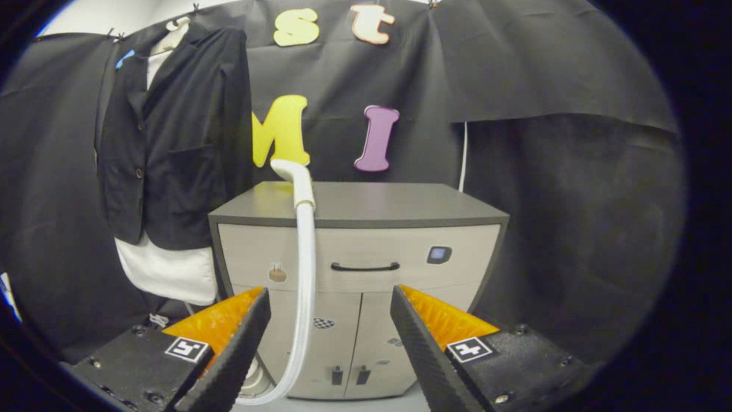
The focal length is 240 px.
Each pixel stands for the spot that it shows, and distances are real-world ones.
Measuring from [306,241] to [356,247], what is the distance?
0.10 meters

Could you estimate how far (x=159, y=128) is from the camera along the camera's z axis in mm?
347

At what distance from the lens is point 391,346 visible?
0.50m

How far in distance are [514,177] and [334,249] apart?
64.6 cm

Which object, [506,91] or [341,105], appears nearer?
[506,91]

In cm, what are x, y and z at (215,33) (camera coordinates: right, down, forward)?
(-33.6, -47.5, 34.6)

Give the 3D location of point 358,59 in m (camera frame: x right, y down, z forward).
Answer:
(-0.007, -0.651, 0.788)

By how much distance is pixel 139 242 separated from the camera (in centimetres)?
37.9

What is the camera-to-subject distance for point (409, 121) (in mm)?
931

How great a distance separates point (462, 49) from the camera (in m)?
0.69

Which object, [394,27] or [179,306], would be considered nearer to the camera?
[394,27]

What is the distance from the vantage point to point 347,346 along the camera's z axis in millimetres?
481

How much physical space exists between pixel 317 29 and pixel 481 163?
896 millimetres

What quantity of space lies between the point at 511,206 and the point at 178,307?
1704 millimetres

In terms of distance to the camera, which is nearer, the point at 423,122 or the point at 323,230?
the point at 323,230

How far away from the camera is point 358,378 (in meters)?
0.55

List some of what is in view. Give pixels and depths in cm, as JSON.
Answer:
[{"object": "dark jacket", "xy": [173, 140], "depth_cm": 36.2}, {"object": "grey cabinet", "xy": [403, 237], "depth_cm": 38.4}, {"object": "white shirt", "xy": [169, 272], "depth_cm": 40.5}]

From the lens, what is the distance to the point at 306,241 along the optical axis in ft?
1.02
